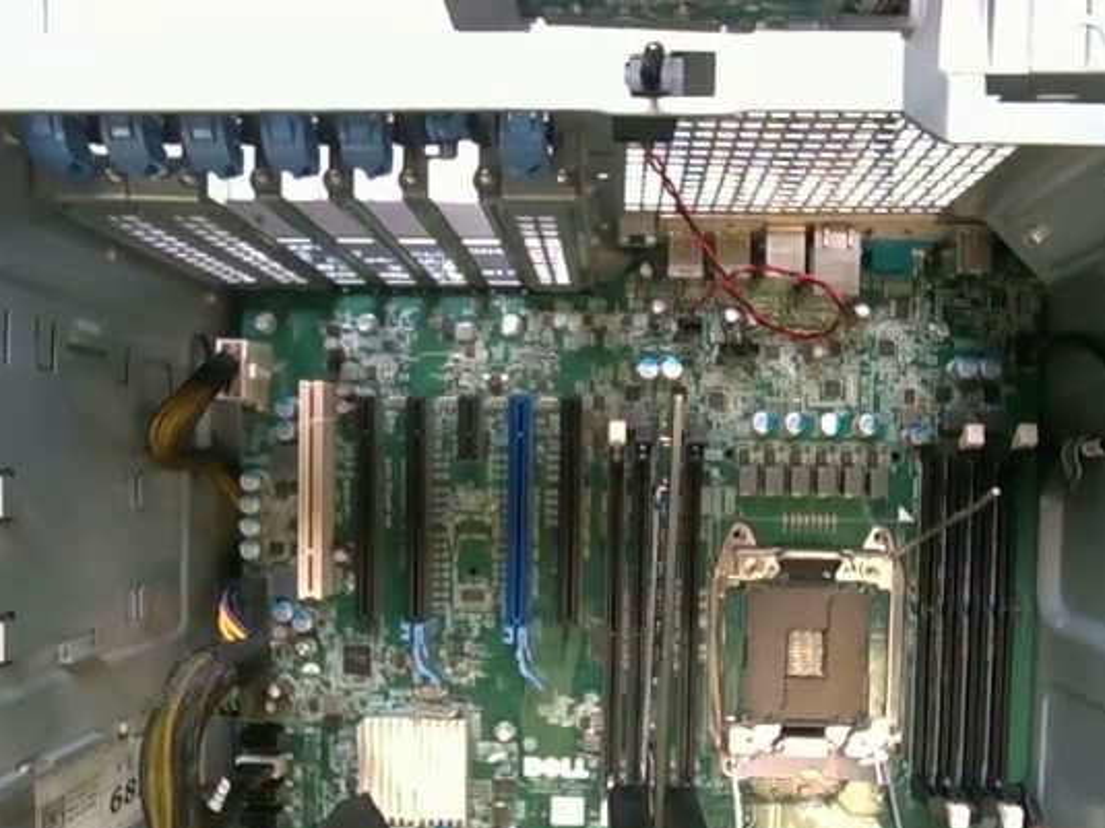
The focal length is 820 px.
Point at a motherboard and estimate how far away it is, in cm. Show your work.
Position in the image: (575, 546)
Edge pixels: (267, 603), (1031, 579)
Span in the image = √((1031 - 267)² + (603 - 579)²) = 764 px
Physical span ≈ 31.1 cm
Depth = focal length · physical span / span in the image = 820 · 31.1 / 764 = 33.4 cm
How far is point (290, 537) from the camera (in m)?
0.333
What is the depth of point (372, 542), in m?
0.324
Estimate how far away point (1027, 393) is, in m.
0.323
